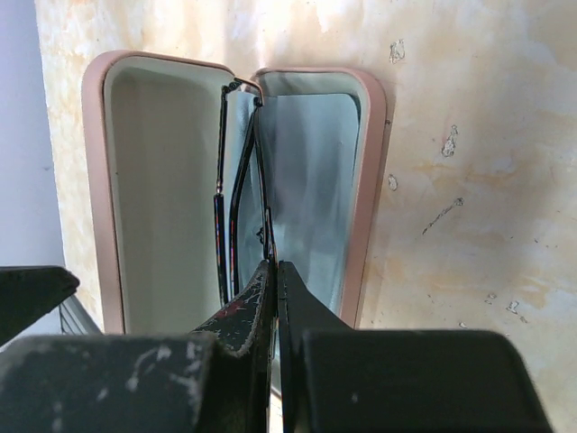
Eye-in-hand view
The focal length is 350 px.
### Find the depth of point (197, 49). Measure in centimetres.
20.7

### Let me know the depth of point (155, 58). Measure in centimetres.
12.4

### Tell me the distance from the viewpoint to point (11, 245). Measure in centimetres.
51.8

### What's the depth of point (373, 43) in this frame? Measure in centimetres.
13.1

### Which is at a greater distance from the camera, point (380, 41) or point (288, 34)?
point (288, 34)

